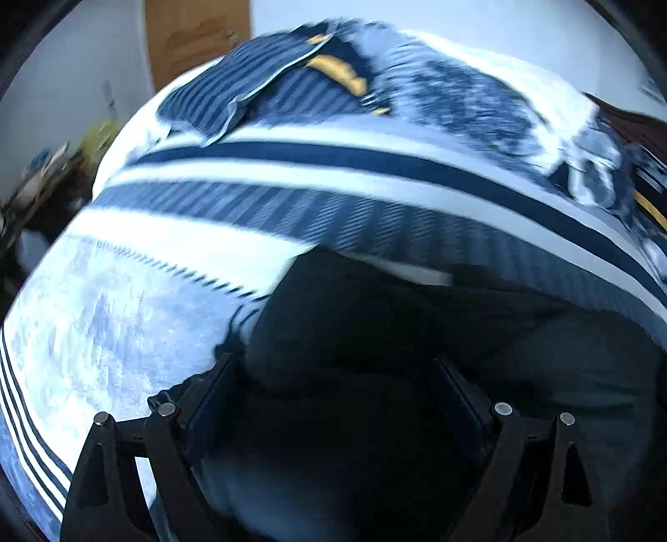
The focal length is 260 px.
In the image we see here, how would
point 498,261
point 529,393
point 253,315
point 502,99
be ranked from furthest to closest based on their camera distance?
point 502,99 → point 498,261 → point 253,315 → point 529,393

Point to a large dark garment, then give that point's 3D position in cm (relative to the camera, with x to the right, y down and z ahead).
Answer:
(417, 325), at (4.7, 2.2, 13.7)

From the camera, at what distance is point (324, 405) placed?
0.355ft

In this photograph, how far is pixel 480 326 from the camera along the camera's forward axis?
13.6cm

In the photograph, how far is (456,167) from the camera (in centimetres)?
36.5

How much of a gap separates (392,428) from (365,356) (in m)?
0.040

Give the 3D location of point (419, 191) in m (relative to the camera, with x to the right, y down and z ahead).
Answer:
(0.114, -0.125, 0.305)

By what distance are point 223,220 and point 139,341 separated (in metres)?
0.163

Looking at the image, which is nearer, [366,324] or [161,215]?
[366,324]

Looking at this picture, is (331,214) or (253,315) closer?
(253,315)

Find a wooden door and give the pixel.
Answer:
(195, 37)

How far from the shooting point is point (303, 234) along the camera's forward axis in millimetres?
250

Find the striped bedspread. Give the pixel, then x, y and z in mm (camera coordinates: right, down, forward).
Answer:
[124, 313], at (-199, 25, 185)

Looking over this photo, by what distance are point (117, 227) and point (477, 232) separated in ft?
1.611

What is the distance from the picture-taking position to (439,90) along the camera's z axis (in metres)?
0.438

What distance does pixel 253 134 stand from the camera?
45.2 centimetres

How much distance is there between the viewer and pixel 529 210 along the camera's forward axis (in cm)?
30.8

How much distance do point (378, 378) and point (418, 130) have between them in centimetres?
57.8

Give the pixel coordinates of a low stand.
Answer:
(43, 192)

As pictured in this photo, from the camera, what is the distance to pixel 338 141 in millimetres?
411

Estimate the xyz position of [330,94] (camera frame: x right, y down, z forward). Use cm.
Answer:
(-0.5, -47.4, 50.0)
